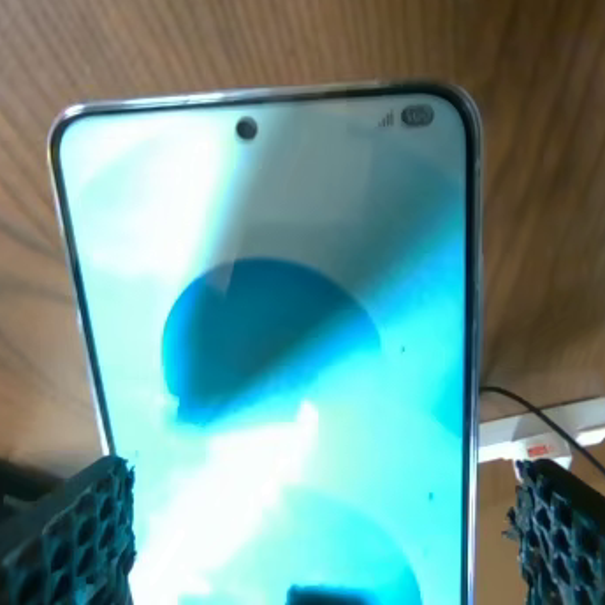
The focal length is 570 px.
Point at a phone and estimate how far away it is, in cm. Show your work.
Position in the image: (275, 289)
Edge pixels: (85, 344), (477, 344)
Apparent size = 477 − 85 = 392 px
True size ≈ 6.8 cm
Distance from the camera = focal length × true size ÷ apparent size = 570 × 6.8 ÷ 392 = 9.9 cm
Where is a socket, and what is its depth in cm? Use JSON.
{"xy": [588, 421], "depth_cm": 53.0}
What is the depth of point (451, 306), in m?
0.089
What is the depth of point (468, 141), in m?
0.082
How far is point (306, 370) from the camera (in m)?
0.096
